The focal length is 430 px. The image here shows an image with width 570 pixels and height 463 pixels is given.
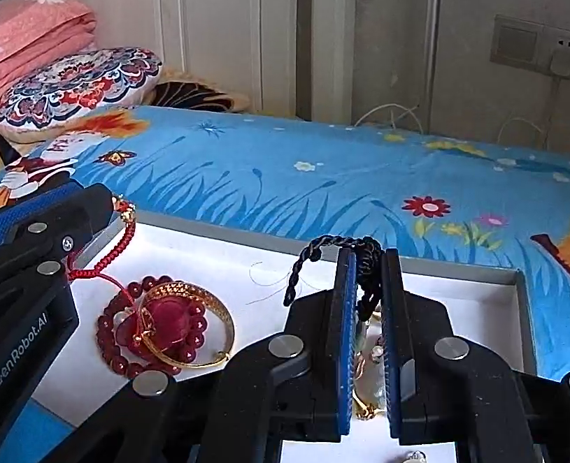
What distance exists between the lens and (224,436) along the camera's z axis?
6.2 centimetres

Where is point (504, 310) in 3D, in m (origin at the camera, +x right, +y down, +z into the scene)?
(0.138, 0.056, 0.251)

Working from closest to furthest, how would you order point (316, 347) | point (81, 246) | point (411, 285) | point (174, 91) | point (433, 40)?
point (316, 347) → point (81, 246) → point (411, 285) → point (433, 40) → point (174, 91)

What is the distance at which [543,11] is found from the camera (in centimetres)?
55.2

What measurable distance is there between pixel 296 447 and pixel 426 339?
0.155 m

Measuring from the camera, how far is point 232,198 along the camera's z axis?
391mm

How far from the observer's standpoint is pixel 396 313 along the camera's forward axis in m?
0.089

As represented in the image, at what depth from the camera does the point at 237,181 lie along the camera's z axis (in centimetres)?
40.9

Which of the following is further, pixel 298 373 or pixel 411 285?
pixel 411 285

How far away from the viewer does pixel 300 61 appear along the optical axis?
2.743 ft

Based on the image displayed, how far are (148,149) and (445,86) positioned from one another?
0.554 m

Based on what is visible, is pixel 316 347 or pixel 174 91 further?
pixel 174 91

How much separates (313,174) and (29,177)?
32.1 centimetres

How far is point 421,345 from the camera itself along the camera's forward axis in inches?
3.18

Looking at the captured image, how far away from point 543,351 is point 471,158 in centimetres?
24.6

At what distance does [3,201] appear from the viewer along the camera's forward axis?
398 mm

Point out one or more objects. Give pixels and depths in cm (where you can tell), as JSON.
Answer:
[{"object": "gold bangle", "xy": [217, 312]}, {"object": "dark braided cord", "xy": [315, 256]}, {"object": "blue cartoon sheet", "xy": [503, 200], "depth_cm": 36.0}, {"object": "red braided cord bracelet", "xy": [119, 249]}, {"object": "red bead bracelet", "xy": [154, 326]}]

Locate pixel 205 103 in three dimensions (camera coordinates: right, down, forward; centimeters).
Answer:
(-16.3, -24.9, 82.4)
